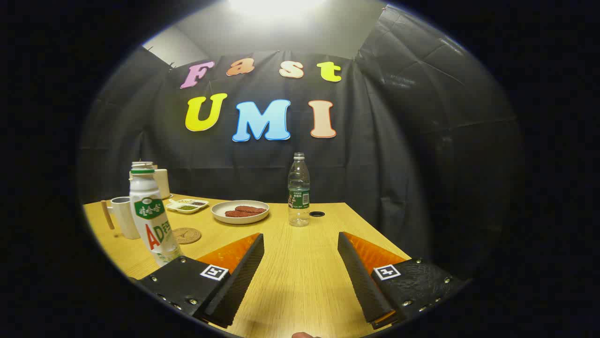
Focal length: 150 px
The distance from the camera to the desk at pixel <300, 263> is 0.22 meters.
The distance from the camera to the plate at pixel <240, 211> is 0.47 meters.
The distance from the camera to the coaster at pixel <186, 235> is 0.26 meters.
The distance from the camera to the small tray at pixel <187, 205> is 0.46 meters.
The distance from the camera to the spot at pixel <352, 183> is 0.85 meters.
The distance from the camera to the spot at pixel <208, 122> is 0.78 meters.
